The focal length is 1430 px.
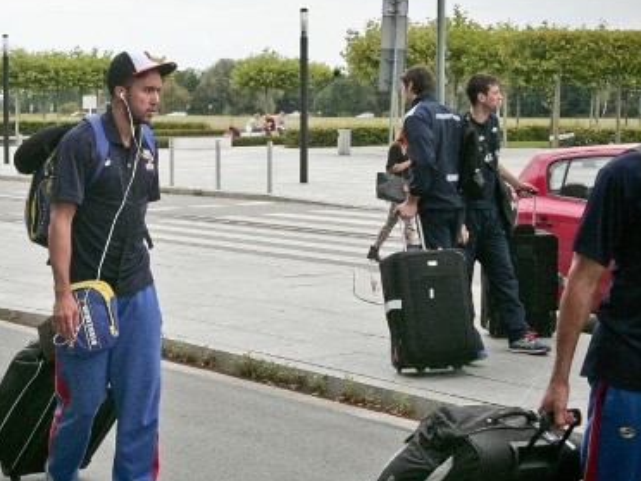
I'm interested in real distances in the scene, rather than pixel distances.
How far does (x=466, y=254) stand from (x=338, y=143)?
4547 centimetres

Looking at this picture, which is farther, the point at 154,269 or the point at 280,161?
the point at 280,161

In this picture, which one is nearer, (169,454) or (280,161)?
(169,454)

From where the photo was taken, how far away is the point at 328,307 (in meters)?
12.4

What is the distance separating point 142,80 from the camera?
5451 millimetres

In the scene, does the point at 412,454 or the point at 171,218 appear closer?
the point at 412,454

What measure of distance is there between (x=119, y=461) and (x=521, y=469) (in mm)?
1718

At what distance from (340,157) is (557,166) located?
38027 mm

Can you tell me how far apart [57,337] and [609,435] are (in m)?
2.25

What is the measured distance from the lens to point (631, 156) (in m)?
4.40

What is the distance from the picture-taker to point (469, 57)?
194 feet

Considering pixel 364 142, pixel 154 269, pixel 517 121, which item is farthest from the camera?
pixel 517 121

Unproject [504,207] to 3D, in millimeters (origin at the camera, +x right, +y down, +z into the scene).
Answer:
(1259, -224, 10097)

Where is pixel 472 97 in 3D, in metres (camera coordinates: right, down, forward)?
(1.03, -0.97, 9.91)

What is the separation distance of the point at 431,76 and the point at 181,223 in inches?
516

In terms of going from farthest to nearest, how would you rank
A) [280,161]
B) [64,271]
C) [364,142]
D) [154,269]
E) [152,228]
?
[364,142] → [280,161] → [152,228] → [154,269] → [64,271]

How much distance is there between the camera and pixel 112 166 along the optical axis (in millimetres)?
5510

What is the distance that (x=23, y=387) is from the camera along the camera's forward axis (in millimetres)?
6316

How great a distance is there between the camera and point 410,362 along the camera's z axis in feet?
29.9

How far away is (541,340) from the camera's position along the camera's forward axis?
1043 cm

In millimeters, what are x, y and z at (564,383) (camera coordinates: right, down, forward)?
(746, 441, 4502)

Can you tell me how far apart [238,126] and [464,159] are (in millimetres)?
64583

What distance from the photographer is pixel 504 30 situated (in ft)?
199
